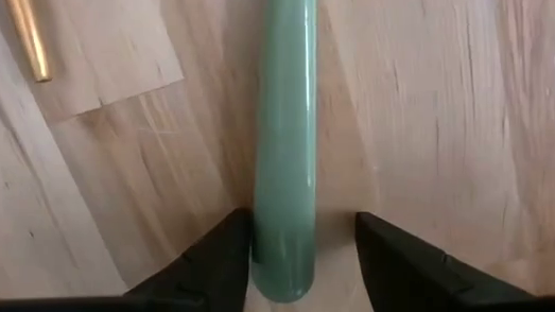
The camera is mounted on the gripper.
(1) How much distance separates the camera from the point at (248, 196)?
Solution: 0.098 metres
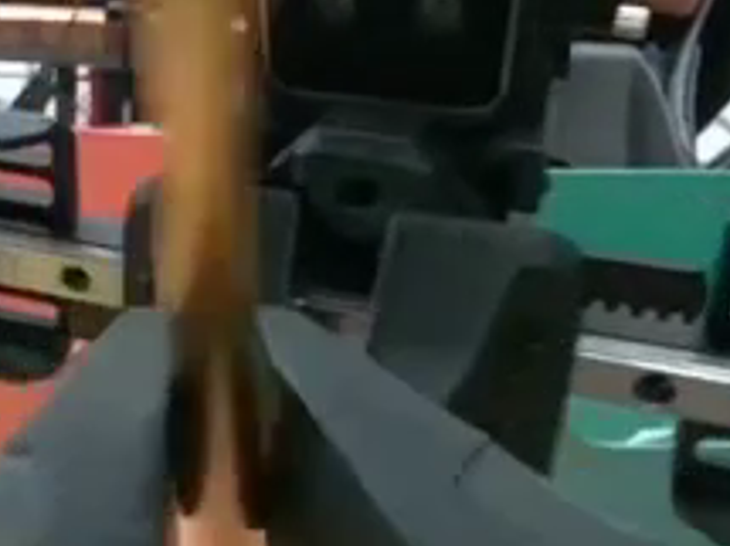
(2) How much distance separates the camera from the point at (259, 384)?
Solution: 0.097 metres
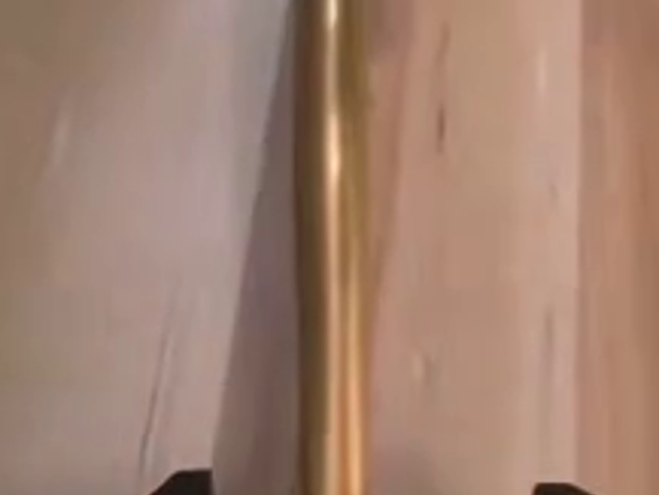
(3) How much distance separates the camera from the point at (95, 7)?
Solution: 0.138 metres
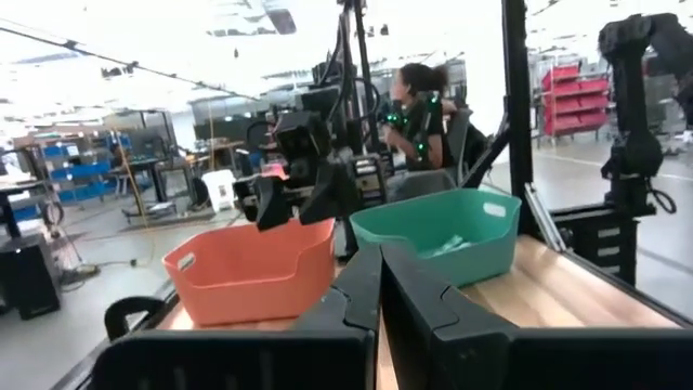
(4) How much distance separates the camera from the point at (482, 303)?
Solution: 0.528 metres
